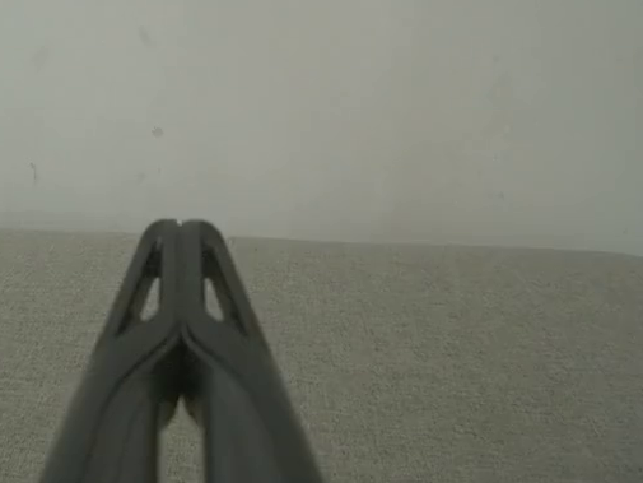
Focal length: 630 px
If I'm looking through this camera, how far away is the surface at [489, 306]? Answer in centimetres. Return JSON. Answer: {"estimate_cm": 43.6}
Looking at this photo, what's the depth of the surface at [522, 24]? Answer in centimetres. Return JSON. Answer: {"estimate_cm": 52.8}
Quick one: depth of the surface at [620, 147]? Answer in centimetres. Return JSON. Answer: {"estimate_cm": 59.6}
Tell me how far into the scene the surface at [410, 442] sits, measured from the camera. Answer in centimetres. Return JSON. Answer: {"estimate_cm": 31.9}
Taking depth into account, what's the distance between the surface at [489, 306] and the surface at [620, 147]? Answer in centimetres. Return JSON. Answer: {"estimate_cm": 25.2}
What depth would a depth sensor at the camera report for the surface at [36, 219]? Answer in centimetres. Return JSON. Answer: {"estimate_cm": 60.2}
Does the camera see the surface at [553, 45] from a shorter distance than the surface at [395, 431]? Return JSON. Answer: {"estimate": false}
